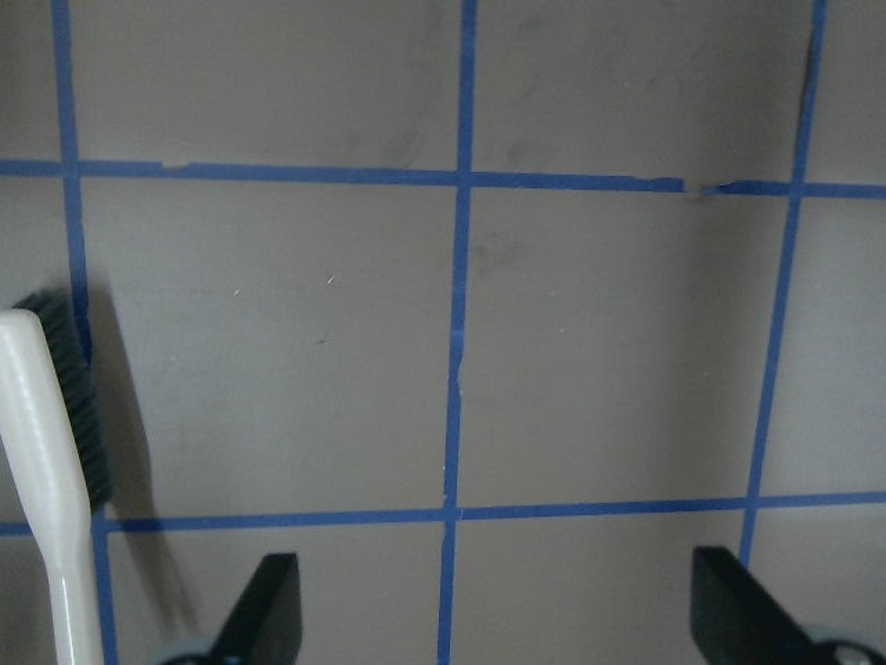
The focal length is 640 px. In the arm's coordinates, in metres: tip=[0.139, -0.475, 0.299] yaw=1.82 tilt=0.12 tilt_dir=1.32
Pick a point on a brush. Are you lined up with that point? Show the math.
Brush: pixel (42, 459)
Going straight down, the gripper lands at: (418, 351)
Error right in the picture ≈ -0.230 m
Error up in the picture ≈ -0.048 m
Picture right, in the arm's axes = (cos(yaw), sin(yaw)) = (cos(1.82), sin(1.82)) = (-0.247, 0.969)
Picture up, in the arm's axes = (-sin(yaw), cos(yaw)) = (-0.969, -0.247)
Move = error right × picture right + error up × picture up = -0.230 × (-0.247, 0.969) + (-0.048) × (-0.969, -0.247) = (0.103, -0.211) m
Goal = tip + move = (0.139, -0.475) + (0.103, -0.211) = (0.242, -0.686) m
Length of the move = √(0.103² + (-0.211)²) = 0.235 m
Lined up (within 0.02 m)? 0.235 ≥ 0.02, so no
